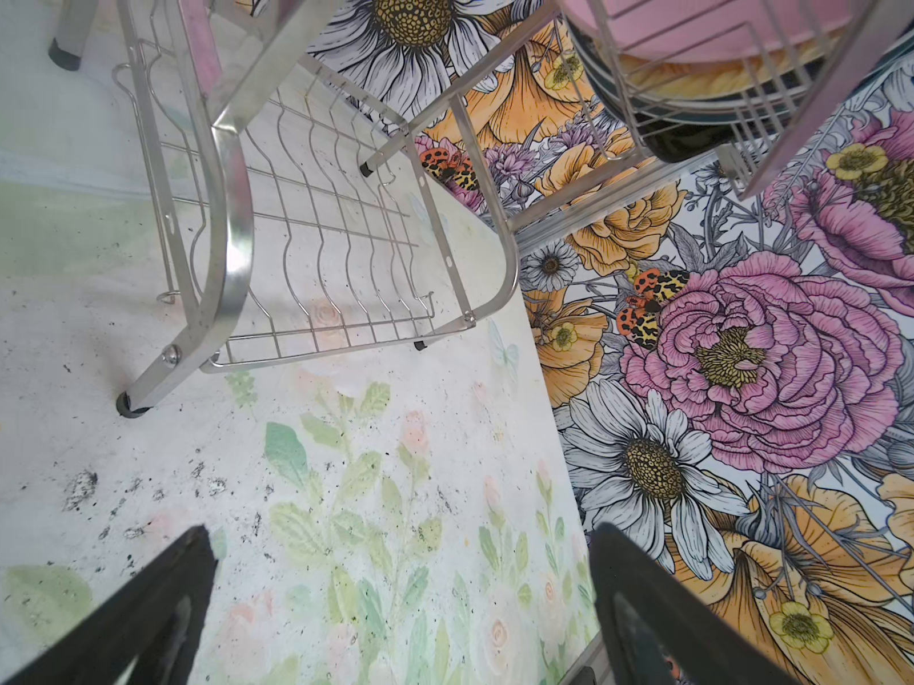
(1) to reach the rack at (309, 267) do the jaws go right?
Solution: no
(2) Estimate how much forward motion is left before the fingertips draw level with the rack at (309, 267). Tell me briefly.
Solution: 30.0 cm forward.
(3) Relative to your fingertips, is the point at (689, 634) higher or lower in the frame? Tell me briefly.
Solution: The point at (689, 634) is lower in the frame.
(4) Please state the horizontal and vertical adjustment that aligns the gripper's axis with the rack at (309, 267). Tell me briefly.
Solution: Move the gripper 8.8 cm left and 2.9 cm down.
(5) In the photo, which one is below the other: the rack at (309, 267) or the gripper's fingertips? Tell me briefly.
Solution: In the photo, the gripper's fingertips are below the rack at (309, 267).
